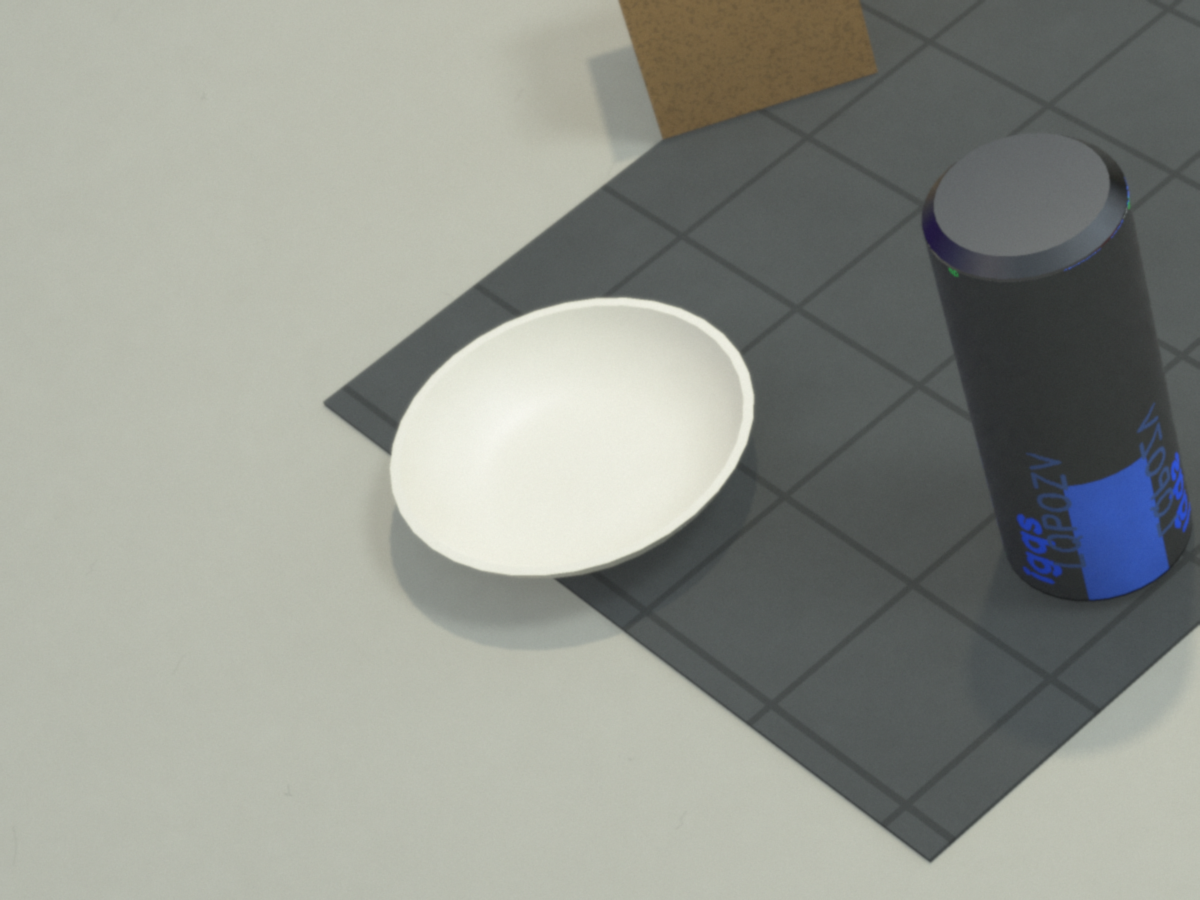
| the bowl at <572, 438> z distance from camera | 107cm. |
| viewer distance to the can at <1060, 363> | 91cm. |
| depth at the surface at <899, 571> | 101cm. |
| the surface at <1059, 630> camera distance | 98cm. |
